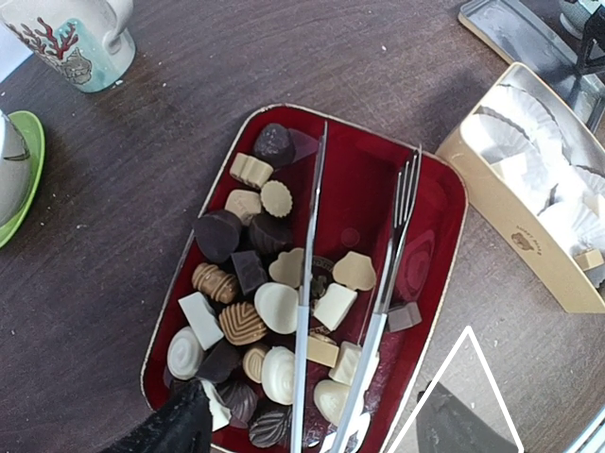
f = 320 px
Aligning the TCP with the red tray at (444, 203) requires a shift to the right.
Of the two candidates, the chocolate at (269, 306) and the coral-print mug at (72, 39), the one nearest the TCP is the chocolate.
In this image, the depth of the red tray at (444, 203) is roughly 21.9 cm.
